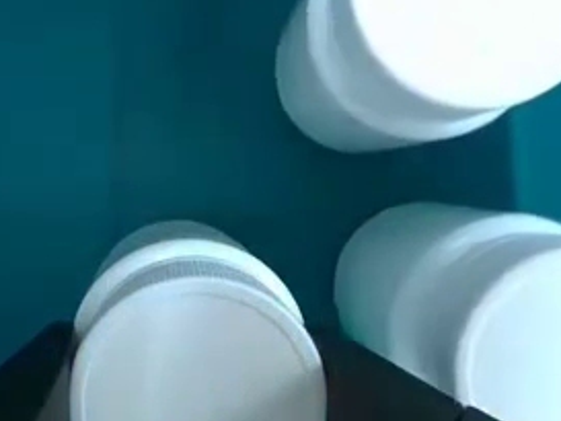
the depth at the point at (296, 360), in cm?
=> About 9.2 cm.
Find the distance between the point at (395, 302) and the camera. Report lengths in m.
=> About 0.126 m.
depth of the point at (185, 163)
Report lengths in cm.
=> About 16.7 cm.
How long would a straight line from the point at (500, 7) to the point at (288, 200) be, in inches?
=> About 3.2 in.
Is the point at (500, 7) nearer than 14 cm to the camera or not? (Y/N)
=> Y.
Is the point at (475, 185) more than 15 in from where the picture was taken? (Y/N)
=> N.
